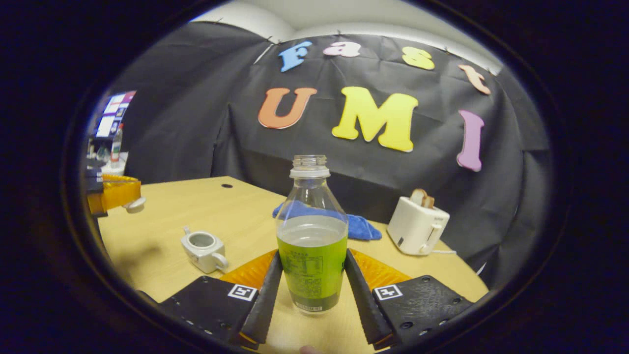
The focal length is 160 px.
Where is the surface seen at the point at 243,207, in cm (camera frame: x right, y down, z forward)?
(-25.6, 10.5, 49.9)

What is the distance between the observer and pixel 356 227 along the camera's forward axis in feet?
1.66

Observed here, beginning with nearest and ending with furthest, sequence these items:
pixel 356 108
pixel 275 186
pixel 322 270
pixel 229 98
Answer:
pixel 322 270, pixel 356 108, pixel 275 186, pixel 229 98

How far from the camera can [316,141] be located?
2.238ft

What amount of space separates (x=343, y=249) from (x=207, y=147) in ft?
3.57

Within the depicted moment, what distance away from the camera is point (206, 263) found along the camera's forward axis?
0.16 m

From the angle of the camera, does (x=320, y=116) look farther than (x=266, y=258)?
Yes

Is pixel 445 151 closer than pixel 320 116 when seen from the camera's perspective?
Yes

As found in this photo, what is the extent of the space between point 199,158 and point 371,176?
39.98 inches

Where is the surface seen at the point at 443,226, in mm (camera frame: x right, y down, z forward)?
(374, 153, 325)

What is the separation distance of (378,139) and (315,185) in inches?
22.84

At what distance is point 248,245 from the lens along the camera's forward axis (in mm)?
298

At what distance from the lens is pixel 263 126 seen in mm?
788

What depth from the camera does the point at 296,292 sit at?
11.7 cm

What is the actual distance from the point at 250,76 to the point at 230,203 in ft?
3.54

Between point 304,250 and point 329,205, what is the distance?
0.04 meters

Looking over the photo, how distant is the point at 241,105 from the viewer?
33.75 inches

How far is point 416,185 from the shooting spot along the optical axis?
0.54 meters

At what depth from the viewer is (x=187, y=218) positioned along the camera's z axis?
319mm

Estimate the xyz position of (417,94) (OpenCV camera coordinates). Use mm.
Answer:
(494, -474, 526)

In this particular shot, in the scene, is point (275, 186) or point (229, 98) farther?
point (229, 98)

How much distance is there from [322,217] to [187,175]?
1.05 metres

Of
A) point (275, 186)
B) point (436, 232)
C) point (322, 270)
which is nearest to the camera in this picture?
point (322, 270)
